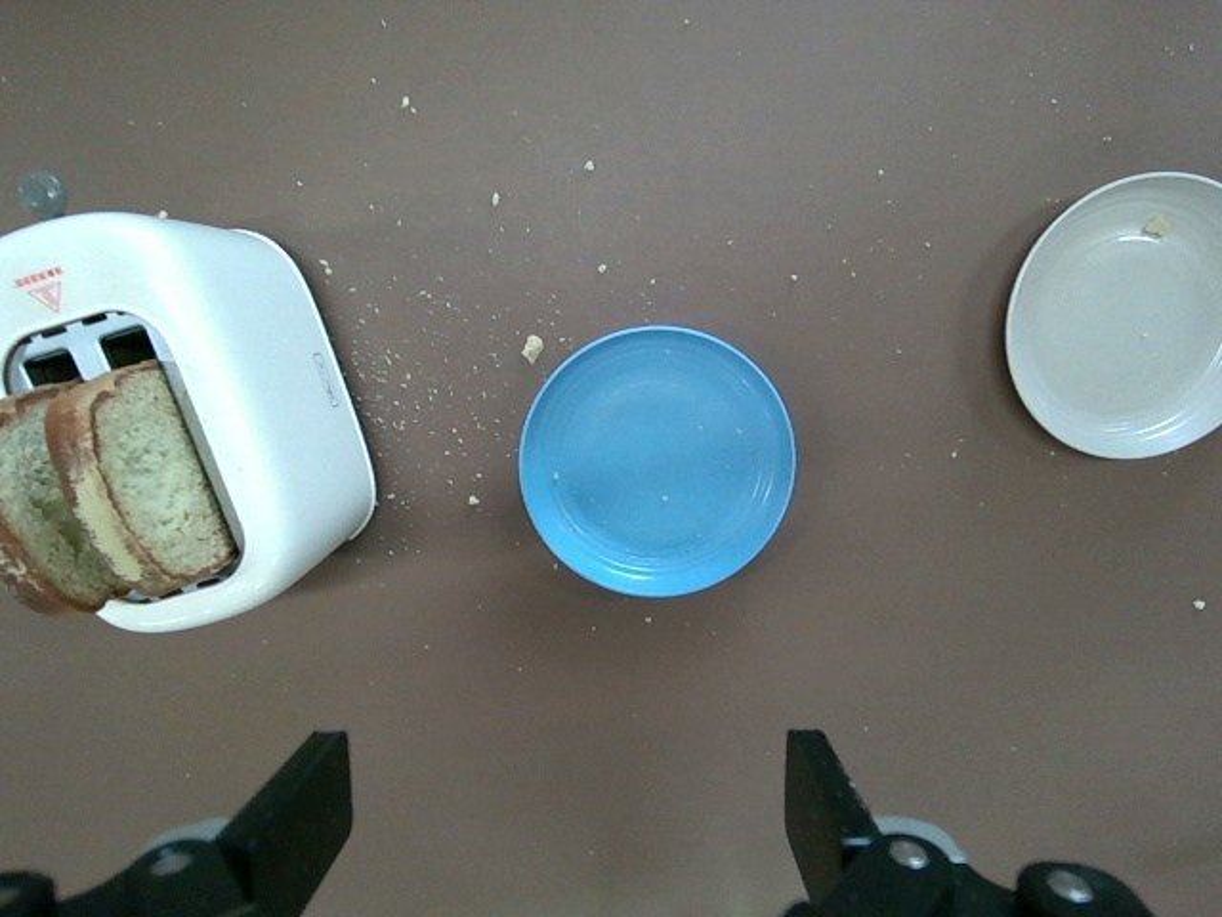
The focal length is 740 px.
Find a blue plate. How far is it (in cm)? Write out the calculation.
Pixel: (659, 457)
Opposite edges: (520, 461), (795, 461)
Span in pixels = 795 − 520 = 275 px
Actual span ≈ 19.7 cm
Depth = focal length × actual span / span in pixels = 740 × 19.7 / 275 = 53.0 cm
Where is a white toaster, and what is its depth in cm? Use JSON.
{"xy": [104, 291], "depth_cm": 36.5}
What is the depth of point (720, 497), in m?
0.55
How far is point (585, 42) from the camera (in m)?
0.49
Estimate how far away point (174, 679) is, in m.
0.58
